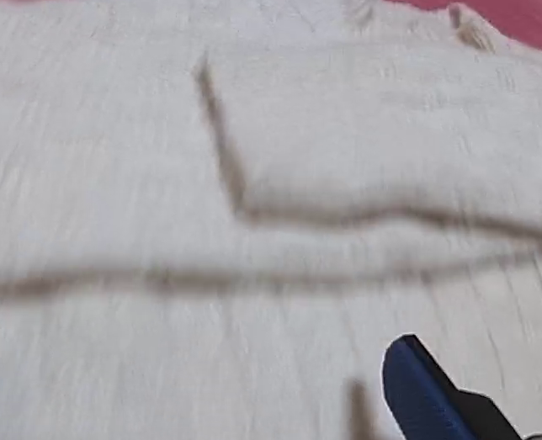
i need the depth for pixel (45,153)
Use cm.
Estimated at 15.3 centimetres.
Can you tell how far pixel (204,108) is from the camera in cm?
Estimated at 19.1 centimetres.
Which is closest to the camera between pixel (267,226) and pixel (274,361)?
Pixel (274,361) is closer.
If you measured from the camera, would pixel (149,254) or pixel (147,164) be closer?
Pixel (149,254) is nearer the lens.
